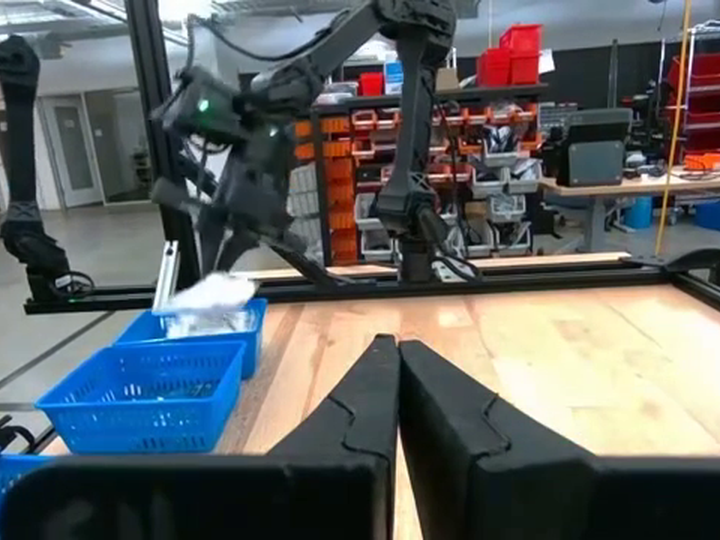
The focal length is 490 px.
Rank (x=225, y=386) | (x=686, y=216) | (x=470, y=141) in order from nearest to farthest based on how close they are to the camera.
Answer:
1. (x=225, y=386)
2. (x=470, y=141)
3. (x=686, y=216)

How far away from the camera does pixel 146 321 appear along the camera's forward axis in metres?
0.58

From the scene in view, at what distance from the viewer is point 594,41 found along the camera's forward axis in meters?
3.75

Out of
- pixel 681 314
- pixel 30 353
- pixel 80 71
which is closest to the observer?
pixel 681 314

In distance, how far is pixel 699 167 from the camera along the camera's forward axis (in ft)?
7.29

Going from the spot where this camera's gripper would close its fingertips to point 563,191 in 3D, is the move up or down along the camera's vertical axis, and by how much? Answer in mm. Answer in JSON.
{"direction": "up", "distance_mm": 337}

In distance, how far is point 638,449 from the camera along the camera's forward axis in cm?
37.6

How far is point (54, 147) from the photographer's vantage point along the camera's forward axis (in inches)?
181.06

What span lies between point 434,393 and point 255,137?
0.52 metres

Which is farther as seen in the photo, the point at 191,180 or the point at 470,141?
the point at 470,141

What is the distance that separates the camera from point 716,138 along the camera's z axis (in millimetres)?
3433

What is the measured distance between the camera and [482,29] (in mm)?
3955

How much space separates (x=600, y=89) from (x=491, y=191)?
218.5 cm

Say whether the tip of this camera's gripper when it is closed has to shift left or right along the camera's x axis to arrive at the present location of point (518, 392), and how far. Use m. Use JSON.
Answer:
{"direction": "right", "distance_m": 0.143}

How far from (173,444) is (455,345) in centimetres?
32.1

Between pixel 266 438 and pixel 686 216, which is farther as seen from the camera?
pixel 686 216

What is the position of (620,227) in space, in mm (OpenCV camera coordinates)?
(1905, -313, 3601)

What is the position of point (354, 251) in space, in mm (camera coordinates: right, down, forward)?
(-34, -107, 2786)

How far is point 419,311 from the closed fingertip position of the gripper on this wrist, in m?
0.57

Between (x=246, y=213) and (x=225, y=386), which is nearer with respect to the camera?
(x=225, y=386)

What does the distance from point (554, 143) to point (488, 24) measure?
2.22 metres

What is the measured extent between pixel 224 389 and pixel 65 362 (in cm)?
269.2

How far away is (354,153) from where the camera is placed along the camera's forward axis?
2555 mm

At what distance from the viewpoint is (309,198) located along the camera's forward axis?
277.2cm

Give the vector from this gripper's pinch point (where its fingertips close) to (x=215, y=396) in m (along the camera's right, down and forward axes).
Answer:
(-0.125, 0.084, 0.280)

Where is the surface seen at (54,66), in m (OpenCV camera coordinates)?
(-2.883, -1.917, 4.456)

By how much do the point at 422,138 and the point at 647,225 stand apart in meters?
3.50
